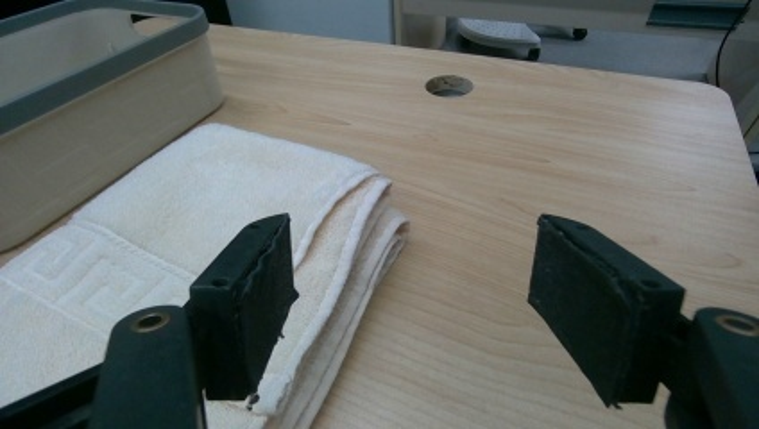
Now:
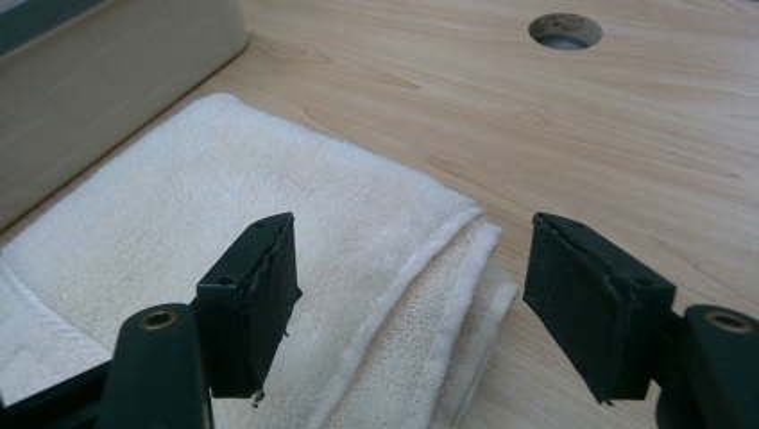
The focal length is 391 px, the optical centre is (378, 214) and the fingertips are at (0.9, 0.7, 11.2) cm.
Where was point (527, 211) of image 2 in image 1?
[421, 189]
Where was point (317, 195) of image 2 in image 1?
[281, 169]
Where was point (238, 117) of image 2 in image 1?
[229, 131]
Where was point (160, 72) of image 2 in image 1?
[160, 120]
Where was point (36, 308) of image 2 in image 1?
[110, 235]
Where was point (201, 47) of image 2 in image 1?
[190, 103]
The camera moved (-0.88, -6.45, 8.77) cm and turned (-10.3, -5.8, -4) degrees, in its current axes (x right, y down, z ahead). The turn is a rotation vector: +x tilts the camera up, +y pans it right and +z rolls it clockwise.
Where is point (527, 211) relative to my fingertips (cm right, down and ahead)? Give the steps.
Same point in image 1: (421, 189)
Lens distortion: small
With the camera's turn undone = (421, 189) rotated by (10.3, 5.8, 4) degrees = (468, 120)
Shift in y = 120 - 211 = -91 px
Pixels from centre = 120 - 214 = -94 px
Depth = (focal length * move down - pixels from centre * move ahead) / shift = (391 * (-6.45) - (-94) * 8.77) / (-91) = (-2521.95 - (-824.38)) / (-91) = -1697.57 / (-91) = 18.7 cm
Right of the camera = (x - centre x) * depth / focal length = (527 - 378) * 18.7 / 391 = 7.1 cm
Down from the camera = (y - centre y) * depth / focal length = (211 - 214) * 18.7 / 391 = -0.1 cm
From the fingertips = (right, down, depth) - fingertips = (7.1, -0.1, 18.7) - (0.9, 0.7, 11.2) = (6.2, -0.8, 7.5) cm
Between the fingers? no
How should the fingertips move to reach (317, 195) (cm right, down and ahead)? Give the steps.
Same point in image 1: (281, 169)
Lens distortion: small
With the camera's turn undone = (281, 169) rotated by (10.3, 5.8, 4) degrees = (325, 92)
Shift in y = 92 - 195 = -103 px
Pixels from centre = 92 - 214 = -122 px
Depth = (focal length * move down - pixels from centre * move ahead) / shift = (391 * (-6.45) - (-122) * 8.77) / (-103) = (-2521.95 - (-1069.94)) / (-103) = -1452.01 / (-103) = 14.1 cm
Right of the camera = (x - centre x) * depth / focal length = (317 - 378) * 14.1 / 391 = -2.2 cm
Down from the camera = (y - centre y) * depth / focal length = (195 - 214) * 14.1 / 391 = -0.7 cm
From the fingertips = (right, down, depth) - fingertips = (-2.2, -0.7, 14.1) - (0.9, 0.7, 11.2) = (-3.1, -1.4, 2.9) cm
Between the fingers? no
